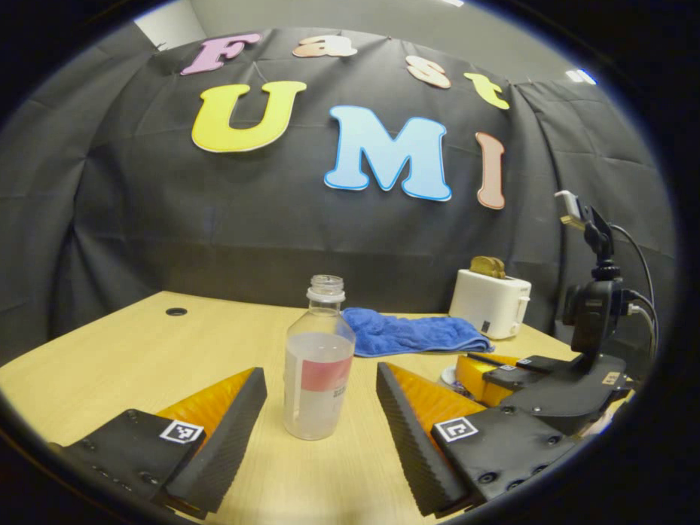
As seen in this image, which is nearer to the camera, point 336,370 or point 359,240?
point 336,370

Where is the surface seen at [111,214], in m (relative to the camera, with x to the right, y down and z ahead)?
(-0.703, -0.173, 0.440)

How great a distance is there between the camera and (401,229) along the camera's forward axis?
591 mm

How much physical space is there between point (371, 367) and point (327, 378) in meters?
0.217

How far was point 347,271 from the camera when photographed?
586mm

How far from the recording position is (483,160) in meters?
0.609

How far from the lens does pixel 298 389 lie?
0.173 metres

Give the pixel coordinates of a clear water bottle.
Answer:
(319, 365)

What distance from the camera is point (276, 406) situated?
239mm

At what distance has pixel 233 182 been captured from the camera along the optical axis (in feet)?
1.662

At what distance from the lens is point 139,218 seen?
46.7 cm

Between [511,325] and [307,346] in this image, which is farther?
[511,325]

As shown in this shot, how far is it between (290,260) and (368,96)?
0.565 m

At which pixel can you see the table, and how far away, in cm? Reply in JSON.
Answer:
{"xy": [132, 358], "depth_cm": 22.8}

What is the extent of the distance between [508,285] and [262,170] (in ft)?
2.129

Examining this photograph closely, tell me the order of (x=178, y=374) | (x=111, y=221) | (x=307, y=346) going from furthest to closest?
(x=111, y=221), (x=178, y=374), (x=307, y=346)

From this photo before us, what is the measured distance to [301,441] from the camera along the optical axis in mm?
184

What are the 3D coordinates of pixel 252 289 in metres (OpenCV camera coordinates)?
(-0.240, 0.077, 0.560)

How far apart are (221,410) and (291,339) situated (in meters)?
0.100
